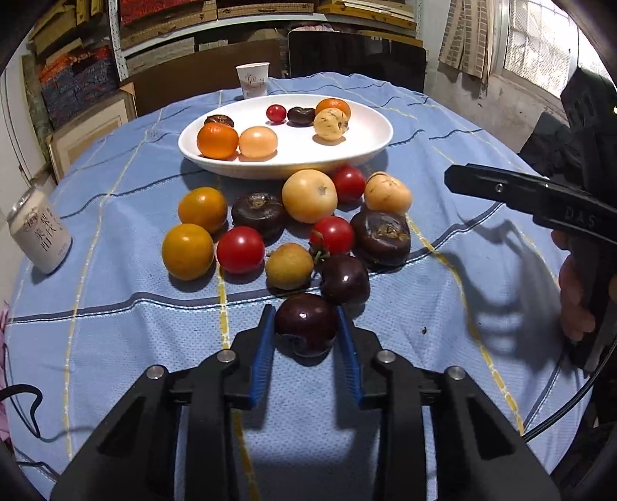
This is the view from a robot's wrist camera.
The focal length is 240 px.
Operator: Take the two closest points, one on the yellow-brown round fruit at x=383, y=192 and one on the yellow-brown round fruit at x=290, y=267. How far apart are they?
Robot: 0.066 metres
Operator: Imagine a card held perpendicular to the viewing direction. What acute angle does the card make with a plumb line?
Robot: 52 degrees
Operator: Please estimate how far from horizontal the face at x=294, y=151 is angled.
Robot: 2 degrees
